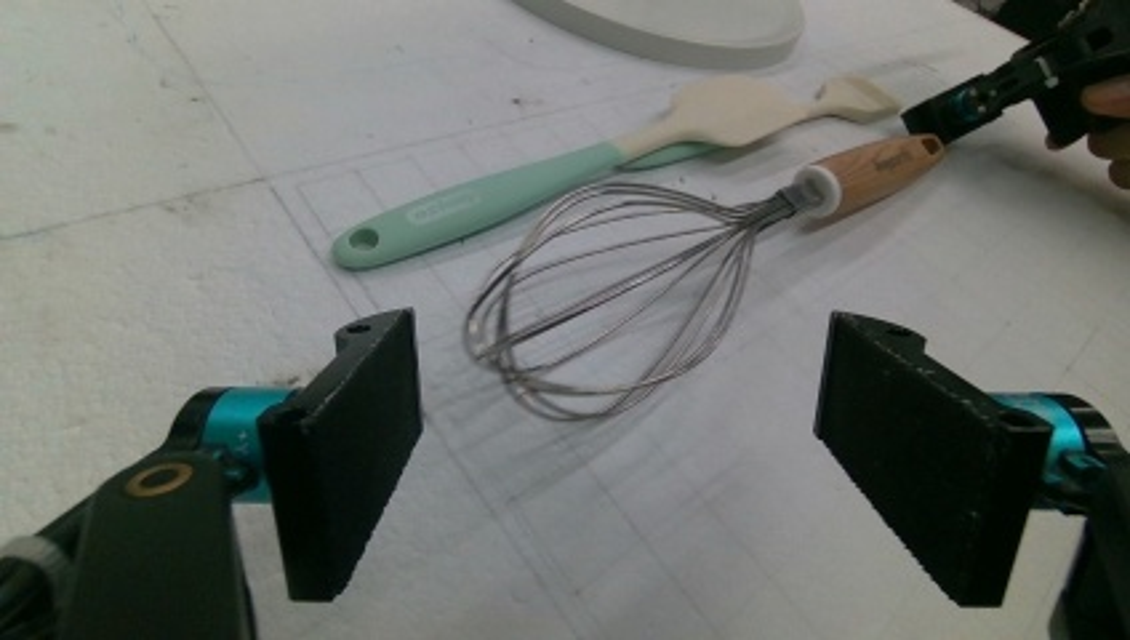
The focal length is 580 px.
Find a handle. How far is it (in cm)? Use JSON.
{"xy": [481, 204], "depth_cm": 17.8}
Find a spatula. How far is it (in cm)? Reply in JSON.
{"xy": [731, 110], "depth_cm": 24.2}
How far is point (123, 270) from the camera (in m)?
0.143
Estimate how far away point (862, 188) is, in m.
0.223
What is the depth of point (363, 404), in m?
0.078
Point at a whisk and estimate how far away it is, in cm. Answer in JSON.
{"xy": [600, 313], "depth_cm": 17.2}
